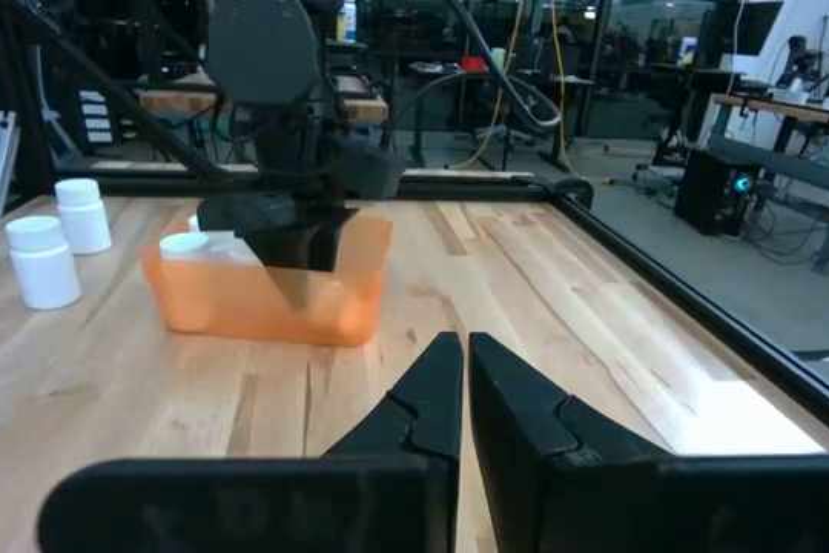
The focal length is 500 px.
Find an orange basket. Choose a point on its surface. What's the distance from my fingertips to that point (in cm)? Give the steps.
Where the fingertips would meet: at (473, 358), depth ≈ 10.9 cm
Orange basket: at (231, 300), depth ≈ 37.3 cm
Ahead = object depth − fingertip depth = 37.3 − 10.9 = 26.4 cm
Right of the fingertips ≈ -15.6 cm
Down from the fingertips ≈ 0.2 cm
Distance = √(ahead² + right² + down²) = √(26.4² + (-15.6)² + 0.2²) = 30.7 cm
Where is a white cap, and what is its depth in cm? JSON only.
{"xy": [36, 235], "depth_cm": 38.9}
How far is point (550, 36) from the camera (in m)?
4.230
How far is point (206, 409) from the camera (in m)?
0.324
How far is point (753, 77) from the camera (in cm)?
348.3
